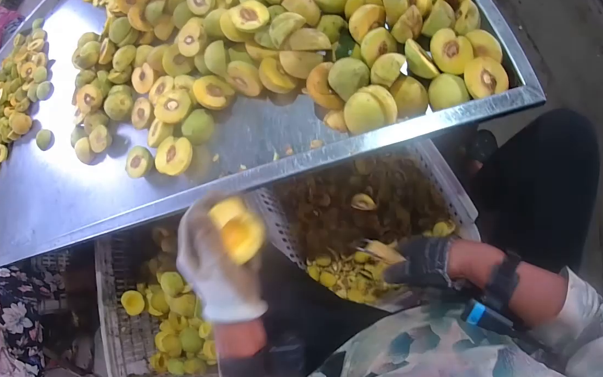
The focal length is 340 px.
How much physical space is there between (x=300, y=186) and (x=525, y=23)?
80.8 centimetres

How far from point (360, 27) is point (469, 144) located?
1.528 ft

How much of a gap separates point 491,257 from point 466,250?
0.032 m

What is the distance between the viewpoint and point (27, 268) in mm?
713

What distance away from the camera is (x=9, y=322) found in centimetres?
63.1

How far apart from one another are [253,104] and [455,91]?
0.303 meters

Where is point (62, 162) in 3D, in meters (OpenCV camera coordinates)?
(-0.586, -0.072, 0.676)

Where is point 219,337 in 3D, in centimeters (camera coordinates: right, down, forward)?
(-8.3, 15.9, 32.6)

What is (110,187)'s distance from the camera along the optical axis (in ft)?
1.987

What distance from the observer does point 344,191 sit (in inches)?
27.87

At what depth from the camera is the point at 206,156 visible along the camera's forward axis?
1.813ft

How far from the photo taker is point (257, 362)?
32.5cm

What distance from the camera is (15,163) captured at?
771mm

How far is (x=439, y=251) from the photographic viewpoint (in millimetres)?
375

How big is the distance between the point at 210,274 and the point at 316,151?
8.26 inches

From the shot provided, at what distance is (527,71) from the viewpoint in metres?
0.353

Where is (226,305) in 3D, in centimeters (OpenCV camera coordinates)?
(-7.2, 11.6, 31.2)

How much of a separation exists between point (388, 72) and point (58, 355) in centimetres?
137.9
